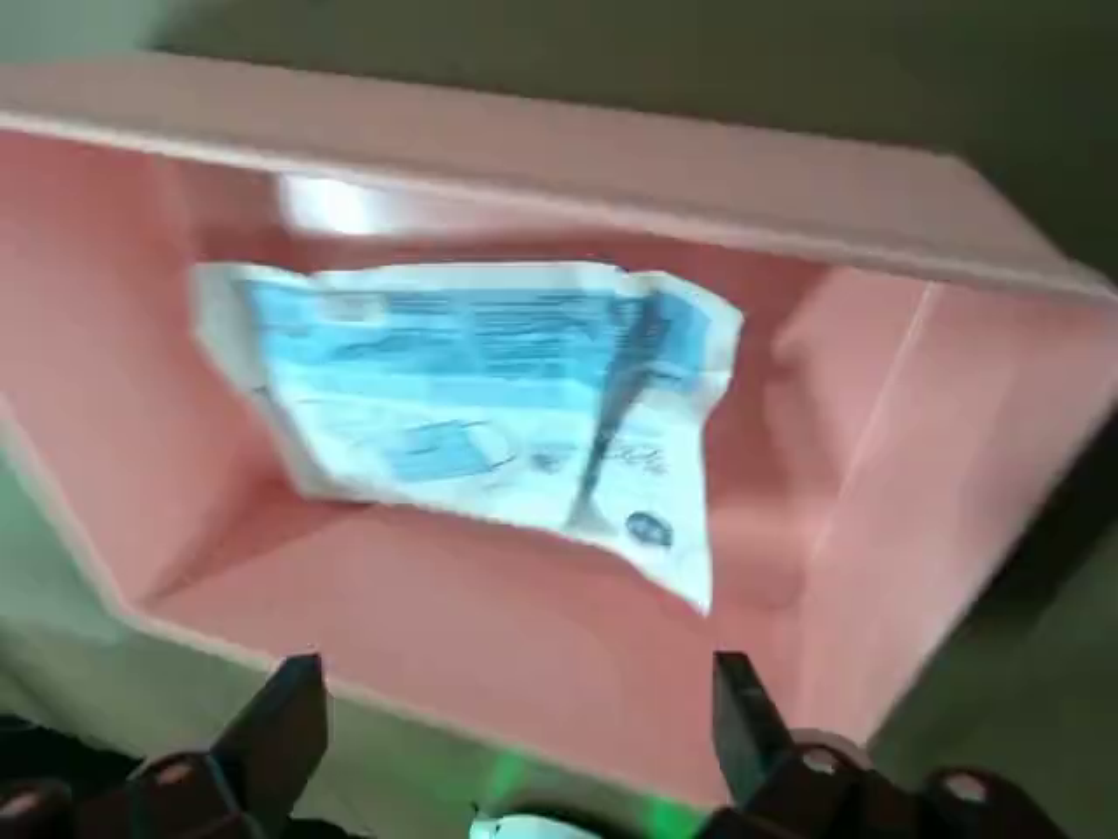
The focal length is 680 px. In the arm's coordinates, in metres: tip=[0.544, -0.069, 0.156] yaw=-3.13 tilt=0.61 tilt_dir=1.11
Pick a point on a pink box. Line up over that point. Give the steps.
Pink box: at (926, 374)
Where the gripper would land: (639, 376)
Error right in the picture ≈ 0.092 m
Error up in the picture ≈ 0.020 m
Picture right, in the arm's axes = (cos(yaw), sin(yaw)) = (cos(-3.13), sin(-3.13)) = (-1.000, -0.012)
Picture up, in the arm's axes = (-sin(yaw), cos(yaw)) = (0.012, -1.000)
Move = error right × picture right + error up × picture up = 0.092 × (-1.000, -0.012) + 0.020 × (0.012, -1.000) = (-0.092, -0.021) m
Target = tip + move = (0.544, -0.069) + (-0.092, -0.021) = (0.452, -0.090) m
Distance to move = √((-0.092)² + (-0.021)²) = 0.094 m
Lined up before moving (within 0.02 m)? 0.094 ≥ 0.02, so no
